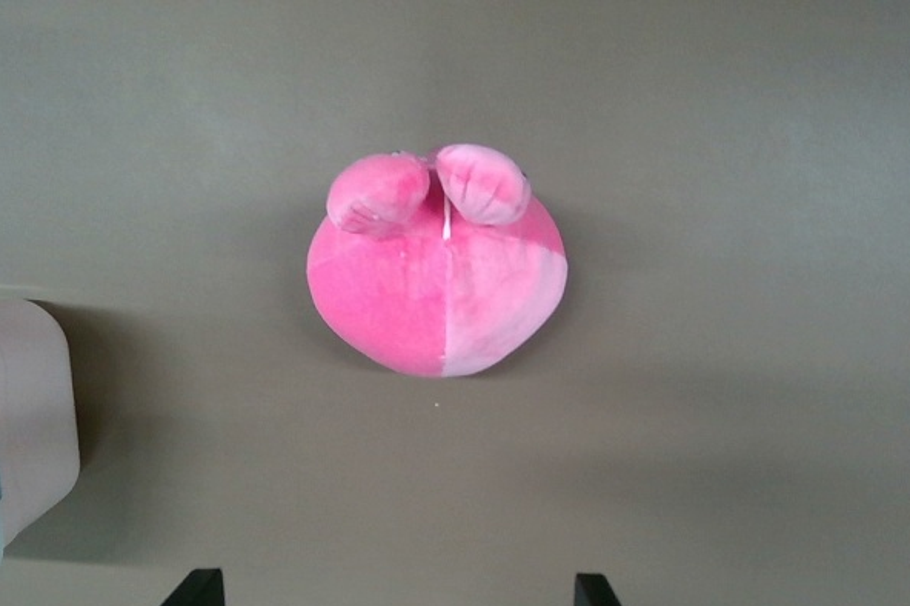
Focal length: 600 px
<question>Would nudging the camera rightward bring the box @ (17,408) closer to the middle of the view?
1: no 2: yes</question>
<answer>1</answer>
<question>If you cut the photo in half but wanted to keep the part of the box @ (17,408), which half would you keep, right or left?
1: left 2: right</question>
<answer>1</answer>
